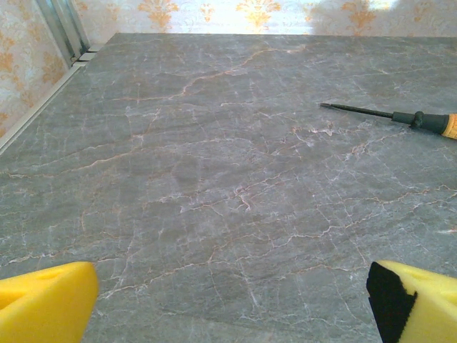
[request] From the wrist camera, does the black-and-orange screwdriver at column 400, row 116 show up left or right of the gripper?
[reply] right
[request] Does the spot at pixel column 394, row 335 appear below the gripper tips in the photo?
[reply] yes
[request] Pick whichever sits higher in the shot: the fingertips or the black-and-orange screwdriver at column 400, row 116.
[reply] the black-and-orange screwdriver at column 400, row 116
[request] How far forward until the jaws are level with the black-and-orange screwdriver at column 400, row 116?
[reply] 184 mm
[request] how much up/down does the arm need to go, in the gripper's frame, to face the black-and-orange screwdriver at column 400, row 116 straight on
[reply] up 7 mm
